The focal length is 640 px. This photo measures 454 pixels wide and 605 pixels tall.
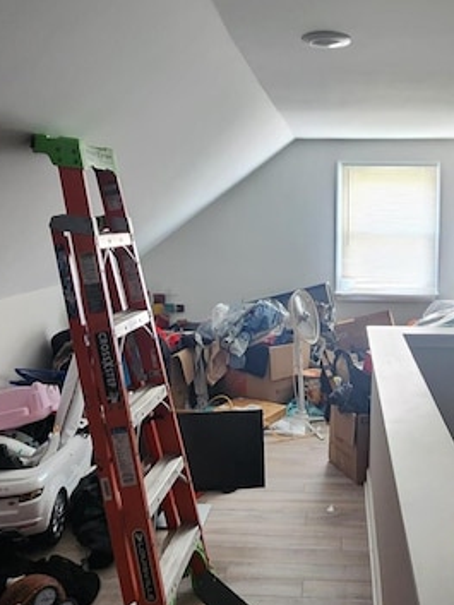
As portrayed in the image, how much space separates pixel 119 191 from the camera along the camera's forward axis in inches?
92.7

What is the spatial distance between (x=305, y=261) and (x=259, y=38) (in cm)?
357

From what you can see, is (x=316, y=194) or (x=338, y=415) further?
(x=316, y=194)

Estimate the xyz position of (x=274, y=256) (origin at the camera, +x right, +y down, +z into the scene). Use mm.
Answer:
(468, -444, 5901)

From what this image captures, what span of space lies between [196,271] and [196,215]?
528mm

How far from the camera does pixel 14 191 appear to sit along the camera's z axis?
246 cm

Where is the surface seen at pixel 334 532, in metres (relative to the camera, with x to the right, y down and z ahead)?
(0.50, 1.02, 2.90)

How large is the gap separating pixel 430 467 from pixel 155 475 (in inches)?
44.1

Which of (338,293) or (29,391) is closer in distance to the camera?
(29,391)

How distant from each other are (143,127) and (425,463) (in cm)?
182

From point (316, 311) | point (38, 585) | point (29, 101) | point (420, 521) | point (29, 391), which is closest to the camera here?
point (420, 521)

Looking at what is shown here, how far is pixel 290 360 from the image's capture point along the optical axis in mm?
4900

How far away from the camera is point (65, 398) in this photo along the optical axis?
298 centimetres

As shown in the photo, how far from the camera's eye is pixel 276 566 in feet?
8.76

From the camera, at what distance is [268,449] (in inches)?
155

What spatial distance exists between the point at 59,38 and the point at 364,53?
1390mm

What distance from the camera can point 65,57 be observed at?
5.75 feet

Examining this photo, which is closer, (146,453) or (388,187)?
(146,453)

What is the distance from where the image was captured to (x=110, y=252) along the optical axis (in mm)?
2356

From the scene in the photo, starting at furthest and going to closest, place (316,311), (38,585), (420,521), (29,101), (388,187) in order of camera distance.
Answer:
1. (388,187)
2. (316,311)
3. (38,585)
4. (29,101)
5. (420,521)

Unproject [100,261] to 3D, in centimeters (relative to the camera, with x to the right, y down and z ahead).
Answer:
(-39, -14, 205)

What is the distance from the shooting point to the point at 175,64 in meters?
2.28

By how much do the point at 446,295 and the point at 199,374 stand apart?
2432 mm
